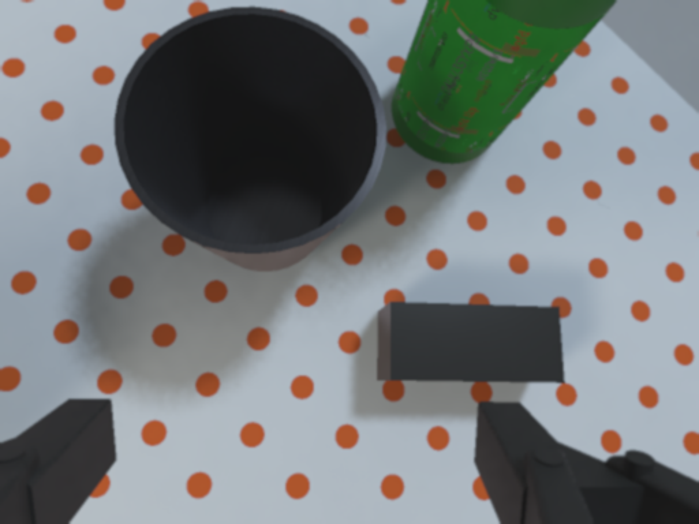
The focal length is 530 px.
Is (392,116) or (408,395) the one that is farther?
(392,116)

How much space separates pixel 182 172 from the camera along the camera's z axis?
0.23 meters

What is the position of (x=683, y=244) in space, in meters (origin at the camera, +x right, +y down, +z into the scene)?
(0.185, -0.009, 0.293)

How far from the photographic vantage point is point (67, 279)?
0.25m

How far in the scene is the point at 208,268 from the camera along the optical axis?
260mm

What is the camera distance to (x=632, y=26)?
122.3 centimetres

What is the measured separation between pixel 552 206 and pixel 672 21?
4.157 feet

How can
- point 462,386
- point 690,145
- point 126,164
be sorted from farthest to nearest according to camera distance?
point 690,145 > point 462,386 > point 126,164

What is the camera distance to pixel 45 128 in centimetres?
26.6

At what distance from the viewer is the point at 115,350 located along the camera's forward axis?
24.7 centimetres

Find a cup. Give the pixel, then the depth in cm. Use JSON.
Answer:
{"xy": [250, 134], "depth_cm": 25.2}

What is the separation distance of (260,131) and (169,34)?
0.07m

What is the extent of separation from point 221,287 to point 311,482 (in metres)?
0.10

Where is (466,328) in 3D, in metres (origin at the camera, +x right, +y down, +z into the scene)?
(0.051, 0.029, 0.232)

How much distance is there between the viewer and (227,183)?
0.27m

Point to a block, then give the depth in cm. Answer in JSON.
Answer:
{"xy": [468, 343], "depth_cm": 23.1}

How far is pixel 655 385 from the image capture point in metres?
0.27

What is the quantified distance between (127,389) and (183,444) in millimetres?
36

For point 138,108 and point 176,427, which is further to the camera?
point 176,427
